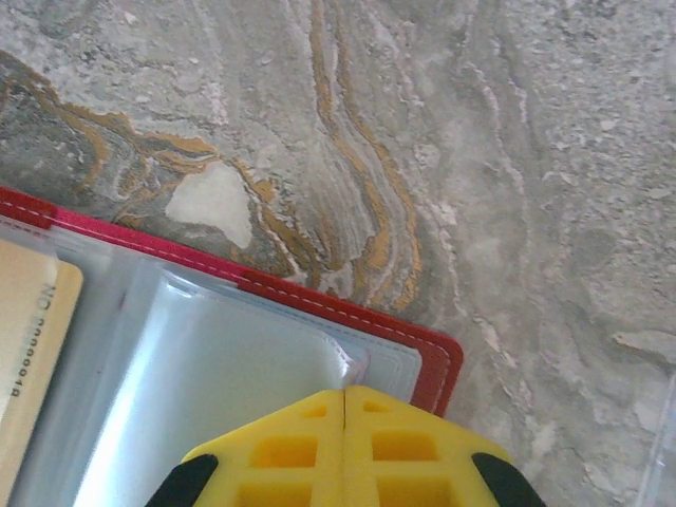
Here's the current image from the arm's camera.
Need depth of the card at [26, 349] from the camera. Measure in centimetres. The card at [26, 349] sits about 8.6 cm away.
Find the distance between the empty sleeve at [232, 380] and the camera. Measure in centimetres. Roughly 9.4 cm from the viewpoint.
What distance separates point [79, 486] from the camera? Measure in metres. Approximately 0.091 m.
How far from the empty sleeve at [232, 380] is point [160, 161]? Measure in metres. Around 0.055 m, point to point.
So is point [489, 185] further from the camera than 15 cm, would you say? no
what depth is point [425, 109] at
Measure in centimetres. Estimated at 10.3 cm.
